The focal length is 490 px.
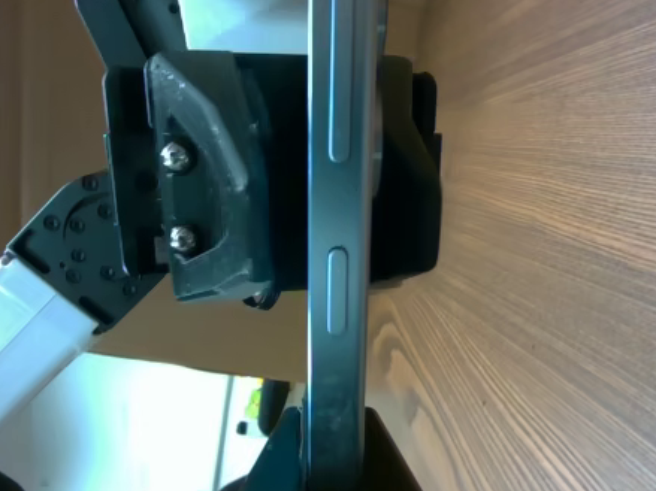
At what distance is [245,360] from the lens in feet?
2.916

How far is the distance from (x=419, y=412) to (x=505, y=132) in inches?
12.64

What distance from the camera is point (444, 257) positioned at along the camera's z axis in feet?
1.775

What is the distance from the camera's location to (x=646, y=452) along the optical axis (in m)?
0.242

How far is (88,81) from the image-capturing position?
772 mm

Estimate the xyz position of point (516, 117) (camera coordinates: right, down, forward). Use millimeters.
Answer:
(167, -114, 427)

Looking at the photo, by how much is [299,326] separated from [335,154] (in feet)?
2.713

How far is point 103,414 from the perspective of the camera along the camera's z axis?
275.9 centimetres

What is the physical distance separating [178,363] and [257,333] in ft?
0.506

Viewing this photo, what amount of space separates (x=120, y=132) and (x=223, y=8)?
0.151ft

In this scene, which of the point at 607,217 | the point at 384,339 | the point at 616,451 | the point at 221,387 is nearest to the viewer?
the point at 616,451

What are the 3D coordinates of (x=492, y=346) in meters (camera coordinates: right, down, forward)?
(0.141, 0.087, 0.409)

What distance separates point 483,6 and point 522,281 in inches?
13.16

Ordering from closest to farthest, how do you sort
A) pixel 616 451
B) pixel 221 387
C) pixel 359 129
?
1. pixel 359 129
2. pixel 616 451
3. pixel 221 387

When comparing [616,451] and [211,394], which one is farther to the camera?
[211,394]

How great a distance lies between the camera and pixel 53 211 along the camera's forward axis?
20.3 cm

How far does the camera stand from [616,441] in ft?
0.862

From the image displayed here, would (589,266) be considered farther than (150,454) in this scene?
No

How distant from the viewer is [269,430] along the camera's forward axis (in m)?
1.582

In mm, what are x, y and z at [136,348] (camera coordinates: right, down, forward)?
(-340, 184, 866)

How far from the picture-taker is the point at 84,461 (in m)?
2.824

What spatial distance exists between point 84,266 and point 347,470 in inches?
6.96

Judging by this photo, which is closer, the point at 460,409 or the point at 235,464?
the point at 460,409
